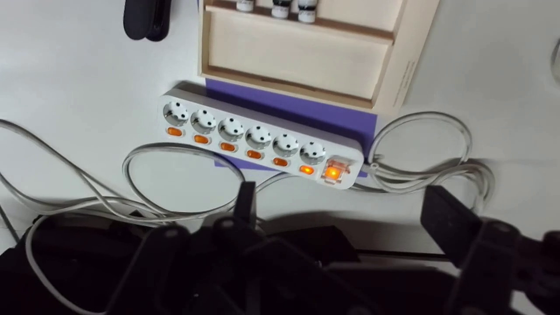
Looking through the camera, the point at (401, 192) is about fifty-two centimetres away.
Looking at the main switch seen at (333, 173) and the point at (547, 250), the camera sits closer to the point at (547, 250).
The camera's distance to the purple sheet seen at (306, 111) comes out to forty-nine centimetres.
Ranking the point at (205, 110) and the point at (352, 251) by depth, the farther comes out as the point at (352, 251).
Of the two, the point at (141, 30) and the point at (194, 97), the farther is the point at (194, 97).
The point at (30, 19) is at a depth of forty-seven centimetres.
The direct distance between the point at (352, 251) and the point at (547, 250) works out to forty-five centimetres.
